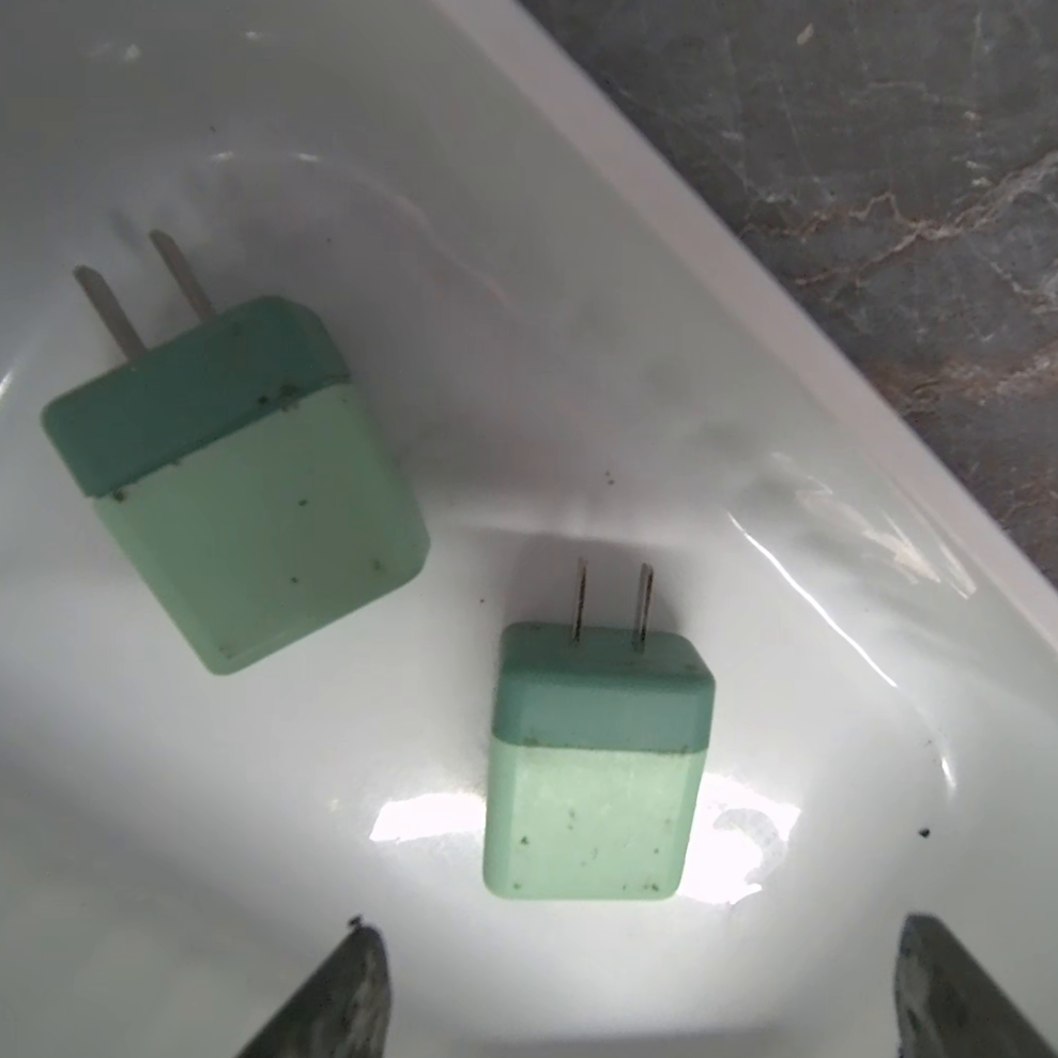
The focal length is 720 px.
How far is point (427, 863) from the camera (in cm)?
16.0
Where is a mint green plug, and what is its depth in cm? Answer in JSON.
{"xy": [227, 457], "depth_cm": 11.1}
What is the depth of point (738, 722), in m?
0.165
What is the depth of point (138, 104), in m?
0.122
